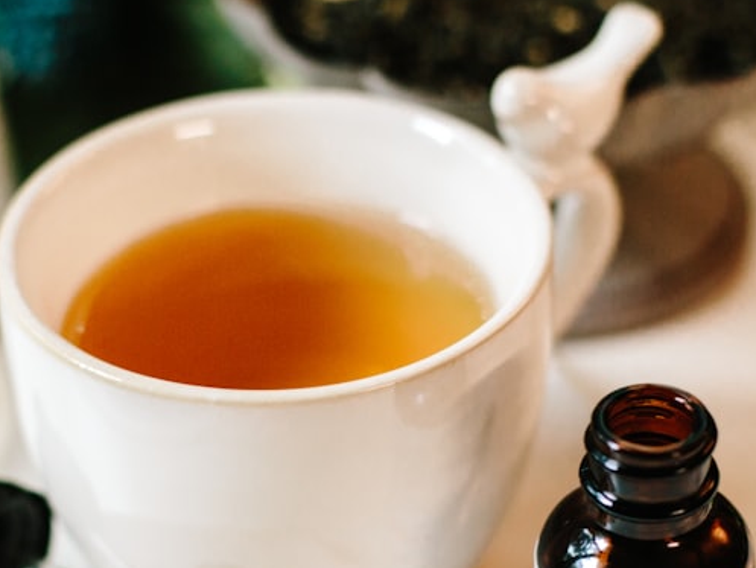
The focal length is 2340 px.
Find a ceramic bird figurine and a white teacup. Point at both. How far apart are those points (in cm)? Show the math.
Ceramic bird figurine: at (572, 96), depth ≈ 40.0 cm
White teacup: at (324, 454), depth ≈ 36.3 cm
Gap in the image plane ≈ 7.4 cm
Depth gap = 40.0 - 36.3 = 3.7 cm
Straight-line distance = √(gap in the image plane² + depth gap²) = √(7.4² + 3.7²) = 8.3 cm
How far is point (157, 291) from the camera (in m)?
0.419
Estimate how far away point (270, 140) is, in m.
0.427
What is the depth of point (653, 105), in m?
0.443
